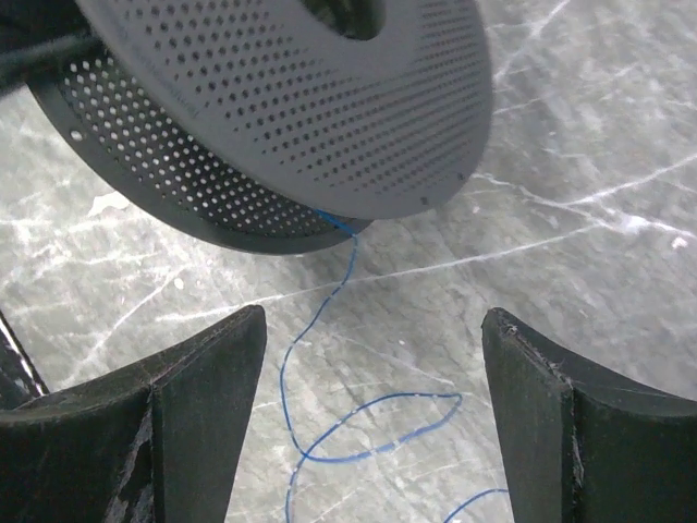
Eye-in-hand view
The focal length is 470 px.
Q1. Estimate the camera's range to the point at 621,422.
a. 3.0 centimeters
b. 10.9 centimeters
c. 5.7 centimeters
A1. c. 5.7 centimeters

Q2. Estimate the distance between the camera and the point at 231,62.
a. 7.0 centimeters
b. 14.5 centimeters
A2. b. 14.5 centimeters

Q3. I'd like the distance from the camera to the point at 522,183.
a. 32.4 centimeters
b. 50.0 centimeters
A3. a. 32.4 centimeters

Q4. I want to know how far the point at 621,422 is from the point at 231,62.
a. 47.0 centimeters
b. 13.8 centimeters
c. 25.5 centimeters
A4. b. 13.8 centimeters

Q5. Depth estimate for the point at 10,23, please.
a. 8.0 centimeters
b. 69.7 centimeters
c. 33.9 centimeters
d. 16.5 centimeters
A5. d. 16.5 centimeters

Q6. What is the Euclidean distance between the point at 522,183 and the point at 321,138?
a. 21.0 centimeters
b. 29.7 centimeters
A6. a. 21.0 centimeters

